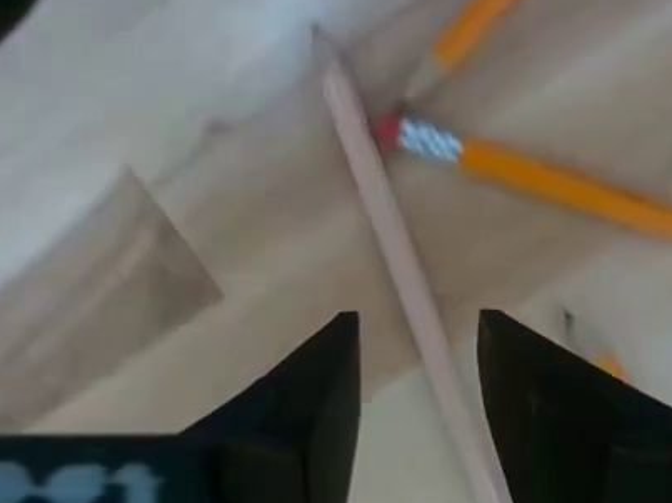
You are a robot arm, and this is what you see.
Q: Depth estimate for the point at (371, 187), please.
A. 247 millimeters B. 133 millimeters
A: B. 133 millimeters
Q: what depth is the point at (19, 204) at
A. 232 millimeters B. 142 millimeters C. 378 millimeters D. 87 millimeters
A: B. 142 millimeters
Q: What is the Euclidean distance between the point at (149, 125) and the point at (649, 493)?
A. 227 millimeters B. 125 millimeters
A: B. 125 millimeters
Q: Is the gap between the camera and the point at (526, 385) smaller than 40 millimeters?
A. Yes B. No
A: B. No
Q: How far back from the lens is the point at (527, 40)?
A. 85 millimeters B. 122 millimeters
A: B. 122 millimeters
